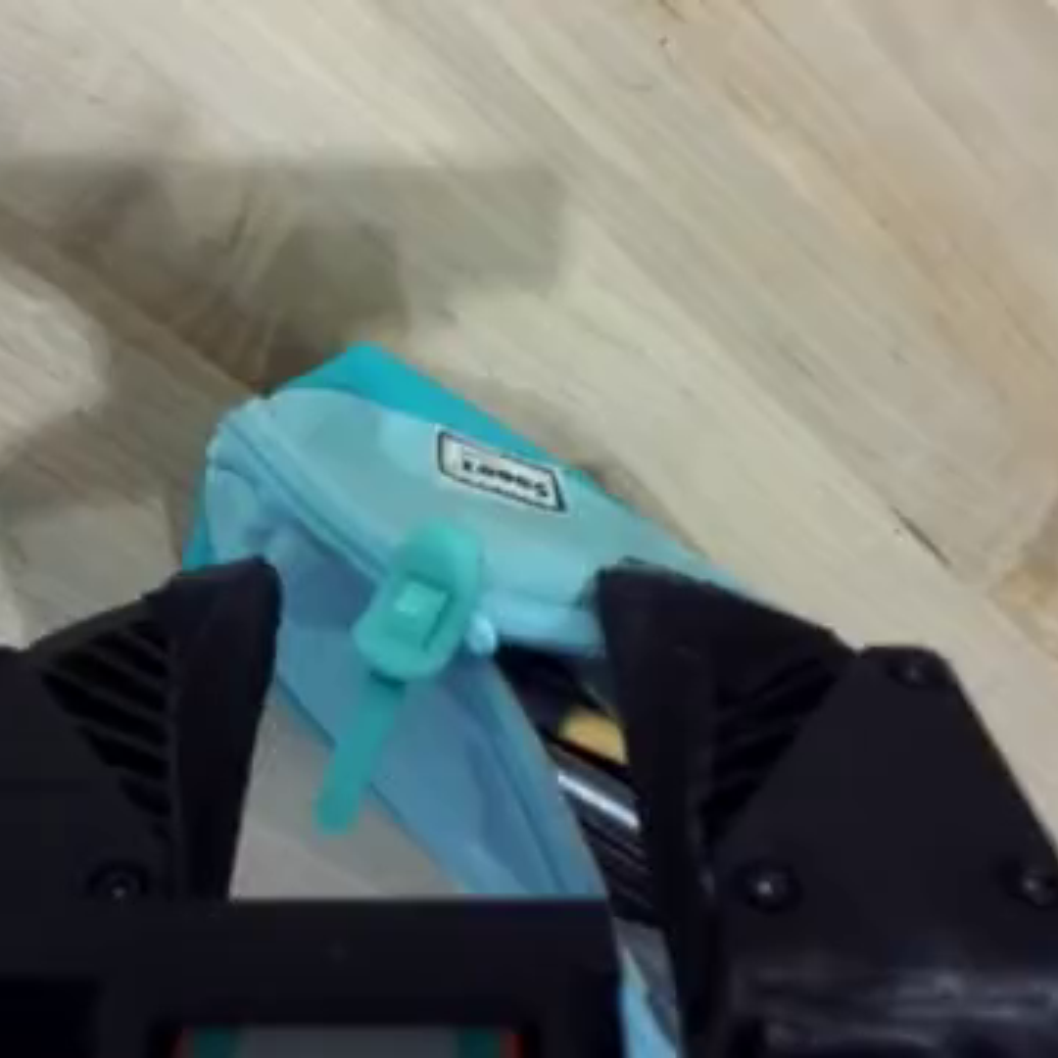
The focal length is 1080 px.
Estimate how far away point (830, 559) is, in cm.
32.5
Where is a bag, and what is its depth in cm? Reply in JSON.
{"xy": [433, 533], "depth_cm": 20.8}
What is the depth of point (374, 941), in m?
0.099
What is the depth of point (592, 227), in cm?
28.5
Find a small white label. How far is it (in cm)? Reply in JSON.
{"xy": [471, 465], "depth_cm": 24.5}
